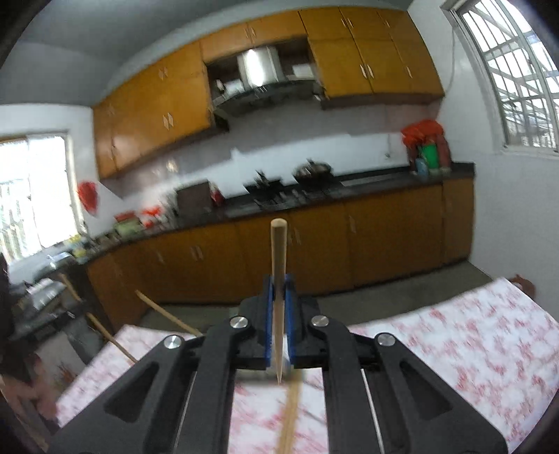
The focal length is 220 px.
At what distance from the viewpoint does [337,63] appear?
1.242m

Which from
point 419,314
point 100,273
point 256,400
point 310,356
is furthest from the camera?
point 100,273

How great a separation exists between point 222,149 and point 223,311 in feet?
4.817

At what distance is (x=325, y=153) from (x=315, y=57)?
0.861 metres

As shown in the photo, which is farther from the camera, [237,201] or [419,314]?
[237,201]

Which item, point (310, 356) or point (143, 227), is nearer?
point (310, 356)

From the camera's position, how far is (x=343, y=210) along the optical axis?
1.357m

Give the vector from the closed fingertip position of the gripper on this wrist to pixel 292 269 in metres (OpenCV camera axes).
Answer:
(0.107, 0.262, 1.389)

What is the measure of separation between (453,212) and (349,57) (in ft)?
4.721

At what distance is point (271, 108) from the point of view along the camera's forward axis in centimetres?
174.9

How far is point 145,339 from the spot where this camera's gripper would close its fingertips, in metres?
0.606

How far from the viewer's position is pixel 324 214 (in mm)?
1379

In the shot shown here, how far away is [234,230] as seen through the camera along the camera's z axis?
1488mm

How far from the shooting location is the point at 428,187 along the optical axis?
1221 millimetres

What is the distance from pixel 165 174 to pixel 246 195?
38.43 inches

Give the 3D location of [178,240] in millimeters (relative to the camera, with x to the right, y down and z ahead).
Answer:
(-789, 98, 1574)

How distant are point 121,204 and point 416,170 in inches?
128.43

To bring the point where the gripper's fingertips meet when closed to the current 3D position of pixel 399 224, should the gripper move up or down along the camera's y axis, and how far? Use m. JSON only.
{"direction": "up", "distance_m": 0.063}

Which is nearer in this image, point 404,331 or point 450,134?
point 404,331

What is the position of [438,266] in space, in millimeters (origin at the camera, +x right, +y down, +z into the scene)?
(1308, 316, 1368)

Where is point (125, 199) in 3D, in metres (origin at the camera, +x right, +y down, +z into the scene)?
(-1.930, -0.358, 2.214)

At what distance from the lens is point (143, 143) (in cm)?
160.3

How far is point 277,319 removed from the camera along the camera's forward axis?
0.391 ft

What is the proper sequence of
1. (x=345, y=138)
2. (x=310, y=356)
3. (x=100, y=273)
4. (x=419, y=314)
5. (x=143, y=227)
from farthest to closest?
1. (x=143, y=227)
2. (x=345, y=138)
3. (x=100, y=273)
4. (x=419, y=314)
5. (x=310, y=356)

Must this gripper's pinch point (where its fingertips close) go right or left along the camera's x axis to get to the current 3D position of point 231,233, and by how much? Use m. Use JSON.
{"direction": "left", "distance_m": 0.327}

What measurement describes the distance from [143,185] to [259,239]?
1682mm

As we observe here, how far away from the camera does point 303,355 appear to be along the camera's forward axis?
6.4 centimetres
